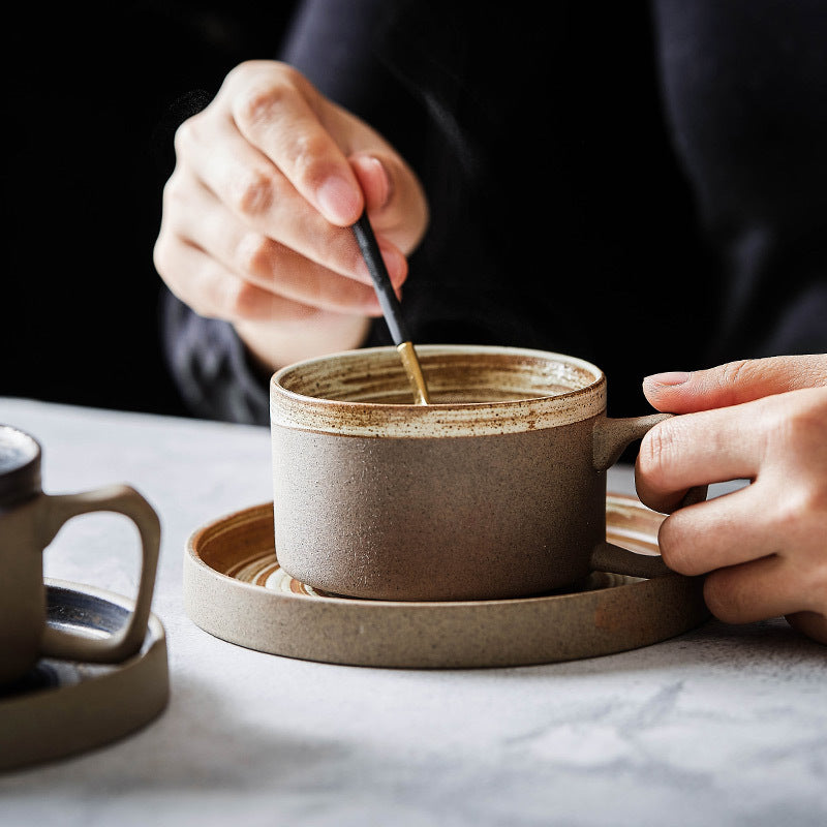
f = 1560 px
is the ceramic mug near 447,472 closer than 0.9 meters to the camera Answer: yep
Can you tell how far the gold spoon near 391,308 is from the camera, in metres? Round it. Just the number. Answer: 0.49
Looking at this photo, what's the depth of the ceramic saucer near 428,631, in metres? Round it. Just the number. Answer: 0.39
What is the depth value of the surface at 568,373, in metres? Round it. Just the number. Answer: 0.45
